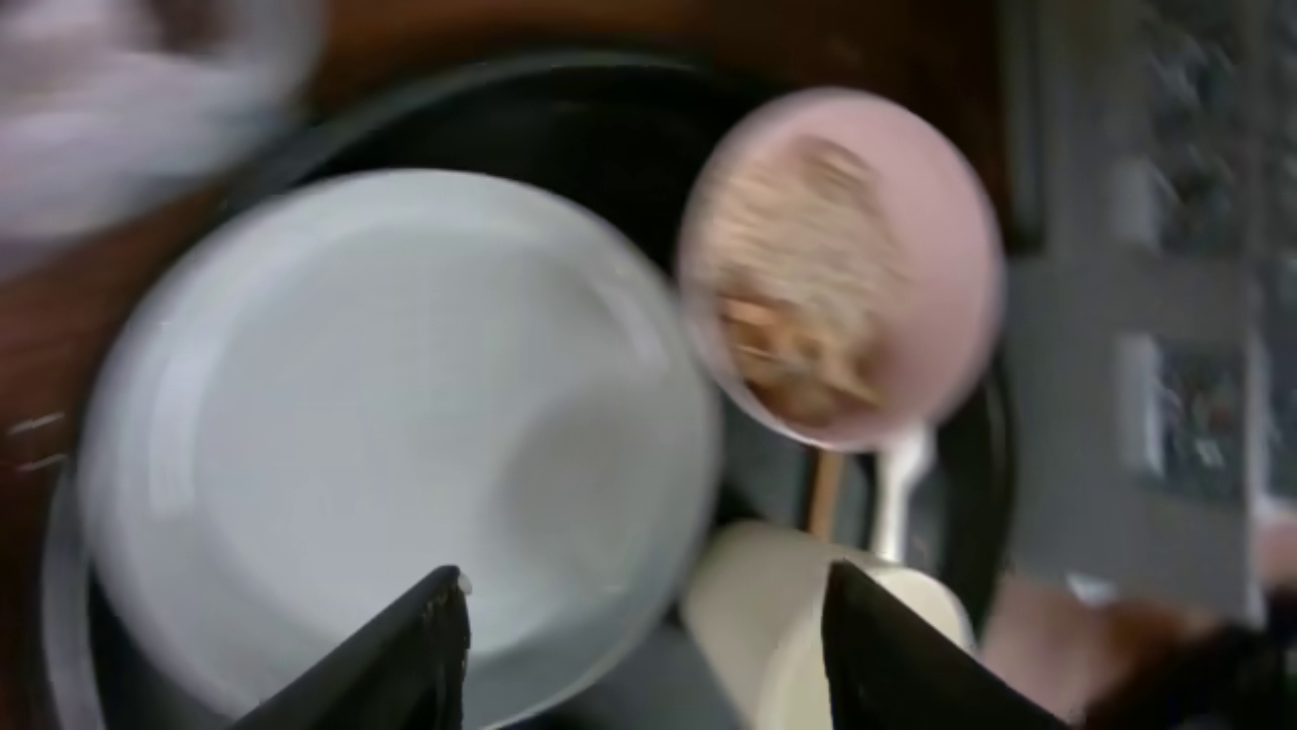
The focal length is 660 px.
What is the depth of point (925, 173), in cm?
24.3
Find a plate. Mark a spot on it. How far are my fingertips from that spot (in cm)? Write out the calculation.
Where the fingertips would meet: at (643, 600), depth ≈ 9.5 cm
Plate: at (402, 394), depth ≈ 22.2 cm
Forward = object depth - fingertip depth = 22.2 - 9.5 = 12.7 cm
Right of the fingertips ≈ -8.3 cm
Down from the fingertips ≈ -2.4 cm
Total distance = √(forward² + right² + down²) = √(12.7² + (-8.3)² + (-2.4)²) = 15.4 cm
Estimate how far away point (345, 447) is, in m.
0.217
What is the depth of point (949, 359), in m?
0.246
